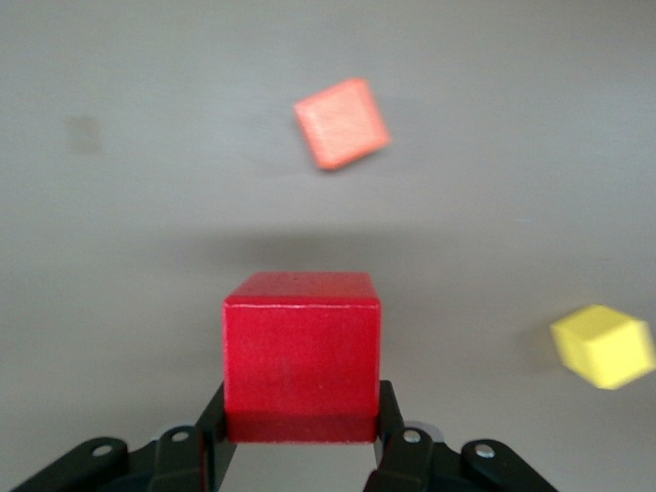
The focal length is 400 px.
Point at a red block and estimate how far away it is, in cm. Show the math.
Position in the image: (301, 330)
Opposite edges: (224, 357), (378, 357)
Size in pixels = 378 − 224 = 154 px
Real size ≈ 5.0 cm
Depth = focal length × real size / size in pixels = 400 × 5.0 / 154 = 13.0 cm
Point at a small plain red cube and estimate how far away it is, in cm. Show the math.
Position in the image: (340, 118)
Opposite edges: (306, 140), (377, 108)
Size in pixels = √((377 − 306)² + (140 − 108)²) = 78 px
Real size ≈ 5.6 cm
Depth = focal length × real size / size in pixels = 400 × 5.6 / 78 = 28.7 cm
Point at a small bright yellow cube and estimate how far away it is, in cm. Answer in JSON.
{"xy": [605, 343], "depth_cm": 34.1}
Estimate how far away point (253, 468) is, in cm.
37.9
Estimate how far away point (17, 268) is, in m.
0.325
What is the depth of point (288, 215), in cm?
33.9
